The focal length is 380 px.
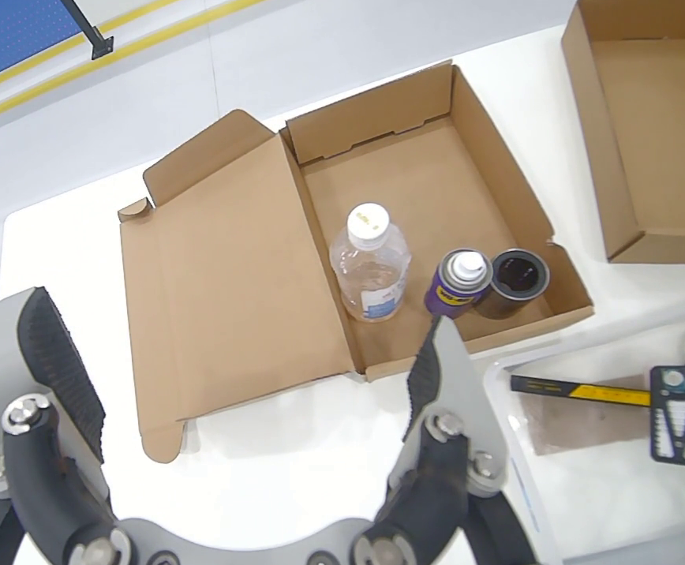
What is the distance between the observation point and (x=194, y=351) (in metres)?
0.423

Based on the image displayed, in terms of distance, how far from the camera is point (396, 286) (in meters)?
0.358

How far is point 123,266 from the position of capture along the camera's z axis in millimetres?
487

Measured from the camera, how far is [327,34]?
1746mm

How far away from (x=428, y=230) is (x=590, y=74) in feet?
0.801

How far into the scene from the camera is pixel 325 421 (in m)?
0.418

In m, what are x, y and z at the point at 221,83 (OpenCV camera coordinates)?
(-0.552, -0.930, 1.712)

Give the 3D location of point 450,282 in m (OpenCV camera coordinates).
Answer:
(0.093, 0.001, 0.361)

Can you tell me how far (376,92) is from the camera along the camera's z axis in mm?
480

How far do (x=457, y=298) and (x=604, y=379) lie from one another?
0.583 feet

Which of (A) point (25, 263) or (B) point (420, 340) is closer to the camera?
(B) point (420, 340)

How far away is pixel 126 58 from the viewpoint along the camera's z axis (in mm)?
1866

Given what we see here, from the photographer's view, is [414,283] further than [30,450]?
Yes

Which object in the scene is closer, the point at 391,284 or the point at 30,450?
the point at 30,450

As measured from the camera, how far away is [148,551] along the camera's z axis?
0.177 feet

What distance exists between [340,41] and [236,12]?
0.627m

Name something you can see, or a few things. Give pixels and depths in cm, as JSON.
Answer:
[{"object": "spray can", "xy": [458, 282], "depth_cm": 35.5}, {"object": "bottle", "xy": [371, 263], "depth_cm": 31.7}, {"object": "cardboard box", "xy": [409, 143], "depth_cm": 52.7}, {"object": "black cup", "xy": [517, 279], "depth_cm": 39.6}, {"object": "worktop", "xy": [78, 263], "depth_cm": 50.5}]

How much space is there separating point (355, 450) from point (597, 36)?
0.599 metres
